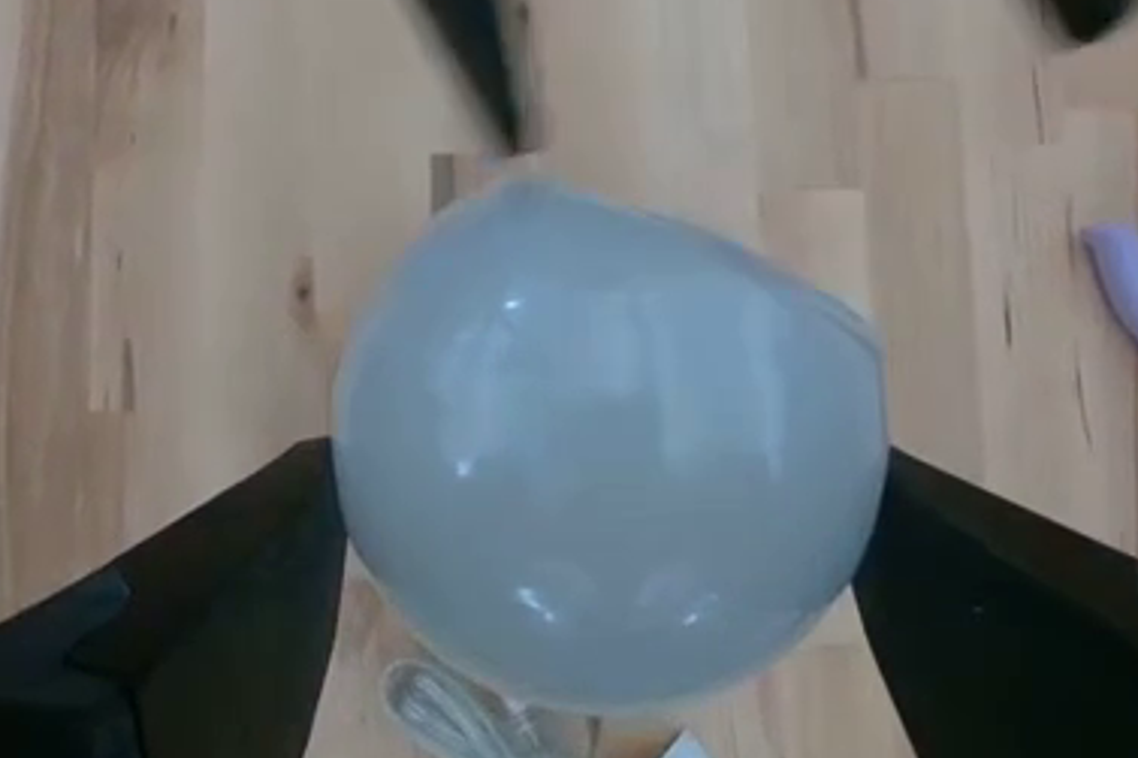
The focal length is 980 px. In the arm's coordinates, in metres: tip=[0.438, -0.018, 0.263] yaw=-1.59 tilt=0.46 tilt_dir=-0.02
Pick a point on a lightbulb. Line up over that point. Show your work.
Lightbulb: at (608, 478)
Where the gripper would land: (601, 469)
Gap right in the image ≈ -0.001 m
Gap up in the image ≈ 0.001 m
Image right, in the arm's axes = (cos(yaw), sin(yaw)) = (cos(-1.59), sin(-1.59)) = (-0.019, -1.000)
Image up, in the arm's axes = (-sin(yaw), cos(yaw)) = (1.000, -0.019)
Move = gap right × image right + gap up × image up = -0.001 × (-0.019, -1.000) + 0.001 × (1.000, -0.019) = (0.001, 0.001) m
Goal = tip + move = (0.438, -0.018) + (0.001, 0.001) = (0.439, -0.017) m
Distance to move = √(0.001² + 0.001²) = 0.001 m
Lined up before moving (within 0.02 m)? 0.001 < 0.02, so yes
